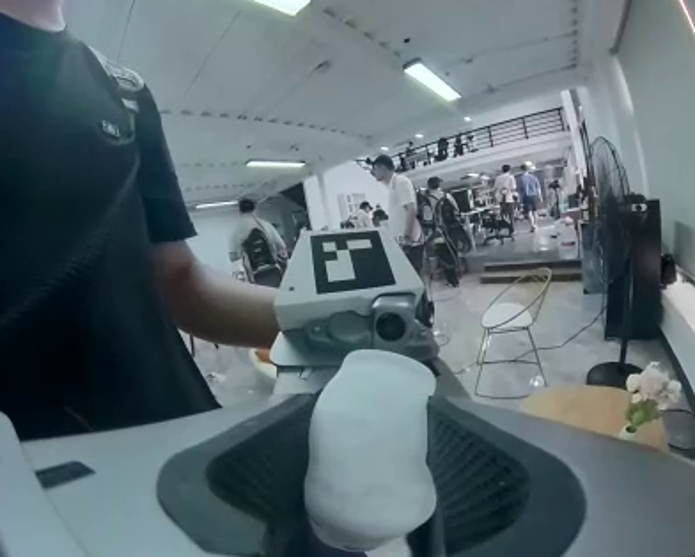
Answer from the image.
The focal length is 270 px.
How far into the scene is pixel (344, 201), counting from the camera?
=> 481 centimeters
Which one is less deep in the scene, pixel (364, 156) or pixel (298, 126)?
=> Pixel (298, 126)
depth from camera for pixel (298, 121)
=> 353 centimeters
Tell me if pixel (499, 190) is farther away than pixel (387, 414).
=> Yes
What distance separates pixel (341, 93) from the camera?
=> 296 centimeters
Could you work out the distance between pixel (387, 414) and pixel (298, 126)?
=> 433 centimeters
